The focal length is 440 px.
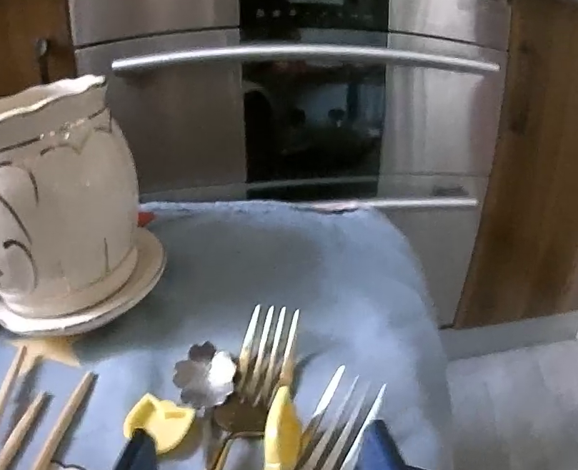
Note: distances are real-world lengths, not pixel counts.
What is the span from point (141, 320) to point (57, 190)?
83 millimetres

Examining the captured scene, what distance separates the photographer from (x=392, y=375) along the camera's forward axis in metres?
0.177

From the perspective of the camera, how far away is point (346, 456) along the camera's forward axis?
14.3 cm

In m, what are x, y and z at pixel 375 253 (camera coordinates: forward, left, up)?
(0.261, -0.052, -0.010)

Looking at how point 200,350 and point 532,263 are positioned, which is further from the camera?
point 532,263

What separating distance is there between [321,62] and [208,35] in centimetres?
14.5

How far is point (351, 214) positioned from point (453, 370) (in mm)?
709

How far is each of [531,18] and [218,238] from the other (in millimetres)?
614

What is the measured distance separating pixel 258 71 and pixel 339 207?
0.214 metres

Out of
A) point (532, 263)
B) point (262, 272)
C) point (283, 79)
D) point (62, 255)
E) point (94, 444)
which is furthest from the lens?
point (532, 263)

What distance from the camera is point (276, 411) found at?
0.132 meters

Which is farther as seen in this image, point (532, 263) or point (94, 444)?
point (532, 263)

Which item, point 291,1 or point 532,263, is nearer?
point 291,1

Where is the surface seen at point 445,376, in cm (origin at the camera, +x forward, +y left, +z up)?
(18.8, -7.4, -6.3)

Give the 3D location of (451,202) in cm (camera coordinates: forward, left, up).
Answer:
(64.1, -24.7, 5.7)

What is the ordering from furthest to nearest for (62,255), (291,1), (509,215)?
(509,215) → (291,1) → (62,255)

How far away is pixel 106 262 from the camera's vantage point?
188 mm

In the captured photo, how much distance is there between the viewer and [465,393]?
2.677ft

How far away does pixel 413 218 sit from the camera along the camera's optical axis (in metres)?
0.676

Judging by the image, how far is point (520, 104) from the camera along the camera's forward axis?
614 mm

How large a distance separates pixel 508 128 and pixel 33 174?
0.673 metres

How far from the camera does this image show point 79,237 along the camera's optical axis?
0.563 ft

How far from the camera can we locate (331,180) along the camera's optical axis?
2.050 feet
